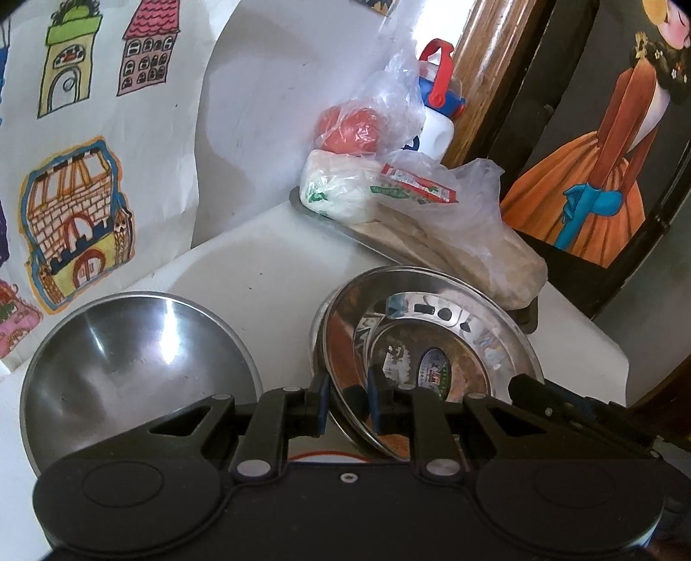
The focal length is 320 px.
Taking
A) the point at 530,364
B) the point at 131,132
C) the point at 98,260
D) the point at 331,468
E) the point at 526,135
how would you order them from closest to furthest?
the point at 331,468 → the point at 131,132 → the point at 98,260 → the point at 530,364 → the point at 526,135

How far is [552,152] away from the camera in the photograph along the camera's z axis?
575mm

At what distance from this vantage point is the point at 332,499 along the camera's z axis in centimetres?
5.2

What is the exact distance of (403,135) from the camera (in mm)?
314

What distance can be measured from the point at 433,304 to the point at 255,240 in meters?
0.166

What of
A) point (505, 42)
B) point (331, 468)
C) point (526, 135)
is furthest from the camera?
point (526, 135)

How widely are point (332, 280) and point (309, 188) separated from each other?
0.315 feet

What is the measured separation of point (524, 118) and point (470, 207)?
43.2 cm

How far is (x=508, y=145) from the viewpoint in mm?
572

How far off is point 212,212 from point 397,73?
24.6 cm

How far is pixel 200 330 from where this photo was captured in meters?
0.158

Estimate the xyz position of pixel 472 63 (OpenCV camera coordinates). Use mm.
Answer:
(168, -316, 327)

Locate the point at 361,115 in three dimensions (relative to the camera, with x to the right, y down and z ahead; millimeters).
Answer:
(14, -187, 295)

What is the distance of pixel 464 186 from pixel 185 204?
271 mm

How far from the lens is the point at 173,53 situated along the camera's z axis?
0.427 ft

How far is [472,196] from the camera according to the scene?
0.307 metres

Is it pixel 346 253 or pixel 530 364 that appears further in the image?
pixel 346 253

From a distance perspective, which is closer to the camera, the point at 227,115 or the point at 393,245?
the point at 227,115

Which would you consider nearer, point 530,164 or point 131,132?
point 131,132

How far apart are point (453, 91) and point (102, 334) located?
0.423m

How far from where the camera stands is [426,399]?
9.3cm

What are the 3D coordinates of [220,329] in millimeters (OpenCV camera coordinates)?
(-65, 16, 155)

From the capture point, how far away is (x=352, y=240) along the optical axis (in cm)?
32.6
